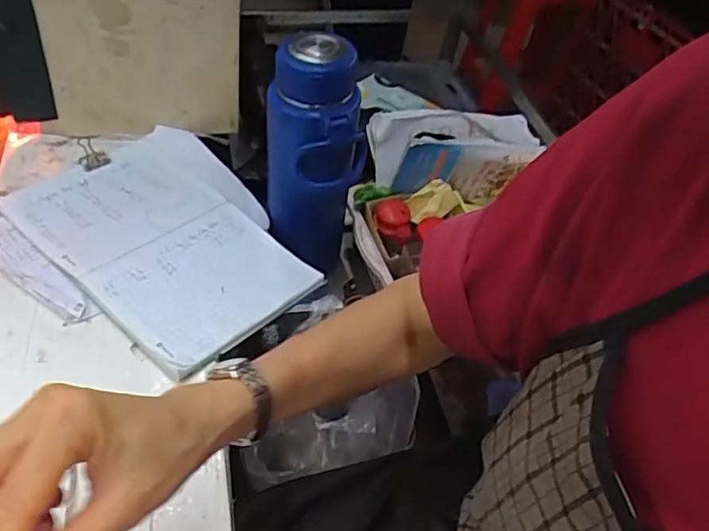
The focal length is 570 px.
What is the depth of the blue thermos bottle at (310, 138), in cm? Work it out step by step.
Edge pixels: (316, 31), (316, 269)
Actual size ~ 27.0 cm
Size in pixels = 269 - 31 = 238 px
Depth = focal length * actual size / size in pixels = 570 * 27.0 / 238 = 64.7 cm
